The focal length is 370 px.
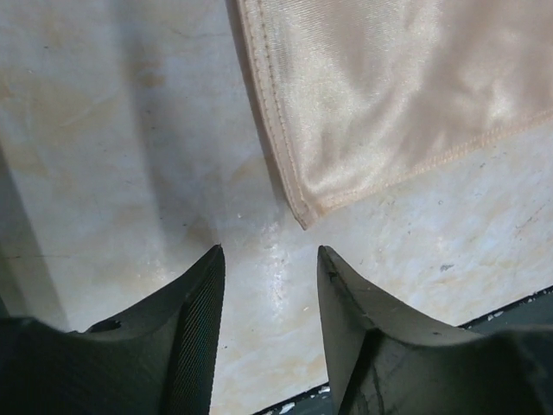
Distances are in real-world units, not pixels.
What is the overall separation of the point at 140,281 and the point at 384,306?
100 millimetres

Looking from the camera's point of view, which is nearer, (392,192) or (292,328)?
(392,192)

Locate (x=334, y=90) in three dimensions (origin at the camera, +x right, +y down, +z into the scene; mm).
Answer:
(21, -43, 136)

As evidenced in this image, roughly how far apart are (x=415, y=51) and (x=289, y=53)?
0.05 meters

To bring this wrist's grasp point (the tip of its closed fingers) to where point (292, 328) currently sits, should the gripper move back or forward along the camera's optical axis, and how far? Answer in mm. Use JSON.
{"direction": "forward", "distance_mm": 57}

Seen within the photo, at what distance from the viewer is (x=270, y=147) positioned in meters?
0.14

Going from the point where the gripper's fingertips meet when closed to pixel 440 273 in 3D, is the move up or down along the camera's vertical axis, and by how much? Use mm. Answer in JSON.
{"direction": "down", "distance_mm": 23}

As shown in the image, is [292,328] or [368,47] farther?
[292,328]

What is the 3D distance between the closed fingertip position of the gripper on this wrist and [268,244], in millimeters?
15

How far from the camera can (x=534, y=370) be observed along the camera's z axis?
3.2 cm

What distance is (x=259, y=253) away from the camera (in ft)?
0.54

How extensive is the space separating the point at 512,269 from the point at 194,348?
0.27 meters

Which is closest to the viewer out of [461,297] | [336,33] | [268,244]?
[336,33]

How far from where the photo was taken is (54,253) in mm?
126

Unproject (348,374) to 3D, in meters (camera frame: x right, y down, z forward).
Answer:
(0.018, 0.041, 0.091)

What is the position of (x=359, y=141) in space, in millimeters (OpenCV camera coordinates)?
(34, -27, 153)

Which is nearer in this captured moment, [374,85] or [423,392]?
[423,392]

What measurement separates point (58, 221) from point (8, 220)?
0.01 m

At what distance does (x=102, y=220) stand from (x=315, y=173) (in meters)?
0.08

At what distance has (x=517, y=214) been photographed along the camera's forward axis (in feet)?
0.78

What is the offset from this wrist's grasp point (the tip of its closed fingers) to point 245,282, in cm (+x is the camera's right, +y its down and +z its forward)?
(-1.2, 1.5, 2.2)

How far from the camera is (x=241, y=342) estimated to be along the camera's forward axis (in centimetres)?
19.4

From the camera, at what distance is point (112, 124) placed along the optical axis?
0.367ft

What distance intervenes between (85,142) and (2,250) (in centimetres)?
4.6

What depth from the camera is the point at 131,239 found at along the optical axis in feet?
0.45

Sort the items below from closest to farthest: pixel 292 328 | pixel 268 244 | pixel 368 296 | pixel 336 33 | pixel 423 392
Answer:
pixel 423 392
pixel 368 296
pixel 336 33
pixel 268 244
pixel 292 328

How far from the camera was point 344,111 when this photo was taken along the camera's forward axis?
0.14 meters
